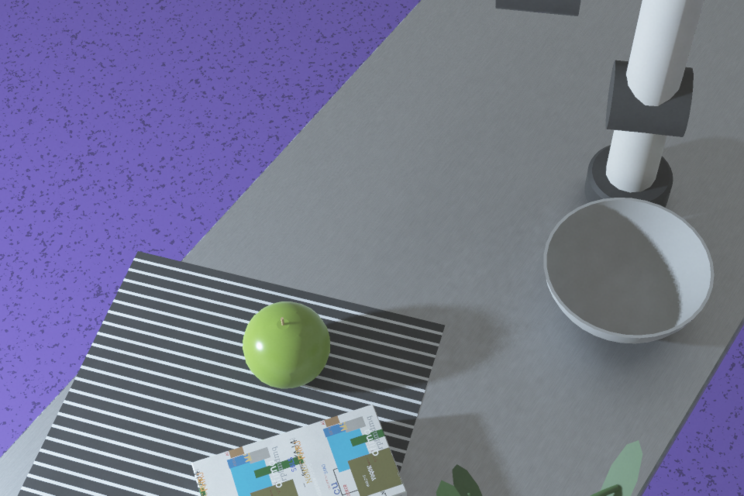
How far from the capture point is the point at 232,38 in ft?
8.04

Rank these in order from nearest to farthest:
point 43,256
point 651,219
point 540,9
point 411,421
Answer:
1. point 540,9
2. point 411,421
3. point 651,219
4. point 43,256

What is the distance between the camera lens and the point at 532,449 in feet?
3.60

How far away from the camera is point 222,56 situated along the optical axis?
2.42 meters

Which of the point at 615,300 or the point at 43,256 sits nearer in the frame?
the point at 615,300

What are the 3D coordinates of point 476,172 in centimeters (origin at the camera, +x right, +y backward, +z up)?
(11.0, -127.7, 8.0)

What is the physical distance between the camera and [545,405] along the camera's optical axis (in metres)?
1.12

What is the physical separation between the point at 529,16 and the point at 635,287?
1.260 feet

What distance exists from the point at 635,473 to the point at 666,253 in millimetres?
521

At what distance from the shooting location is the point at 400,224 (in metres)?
1.24

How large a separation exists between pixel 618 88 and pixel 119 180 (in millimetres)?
1339

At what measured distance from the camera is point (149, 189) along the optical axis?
223.8 centimetres

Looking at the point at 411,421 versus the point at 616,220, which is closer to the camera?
the point at 411,421

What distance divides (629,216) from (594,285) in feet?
0.25

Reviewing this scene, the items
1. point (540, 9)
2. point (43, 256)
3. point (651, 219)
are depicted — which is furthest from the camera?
point (43, 256)

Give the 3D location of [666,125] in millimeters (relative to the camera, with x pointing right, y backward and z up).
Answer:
(270, -1114, 112)

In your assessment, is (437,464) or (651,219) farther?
(651,219)

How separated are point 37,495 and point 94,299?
1.04m

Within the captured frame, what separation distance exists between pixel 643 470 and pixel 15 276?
4.514 ft

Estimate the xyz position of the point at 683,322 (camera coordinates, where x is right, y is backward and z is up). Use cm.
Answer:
(28.4, -110.3, -6.7)

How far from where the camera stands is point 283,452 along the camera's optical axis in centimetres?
106.0

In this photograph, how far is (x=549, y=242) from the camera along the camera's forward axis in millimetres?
1157

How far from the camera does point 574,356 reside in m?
1.15
